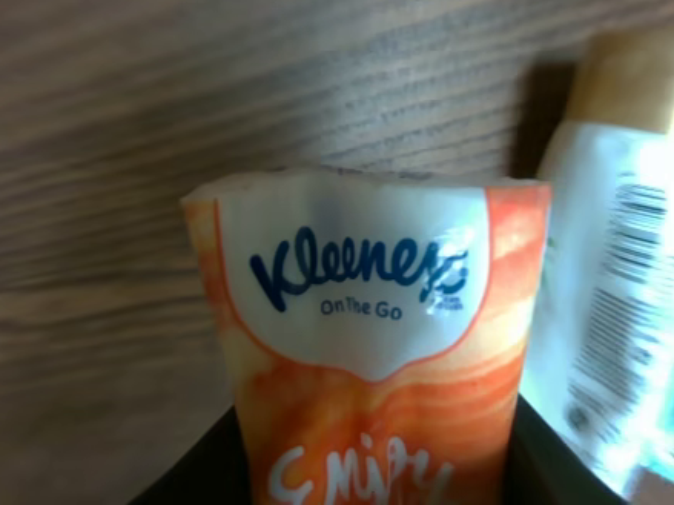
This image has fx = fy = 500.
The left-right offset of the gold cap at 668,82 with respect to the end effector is 3 in right.
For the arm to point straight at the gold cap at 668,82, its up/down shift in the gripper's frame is 2 in up.
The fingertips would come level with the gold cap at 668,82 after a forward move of 2 in.
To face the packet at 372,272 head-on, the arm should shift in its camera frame up.
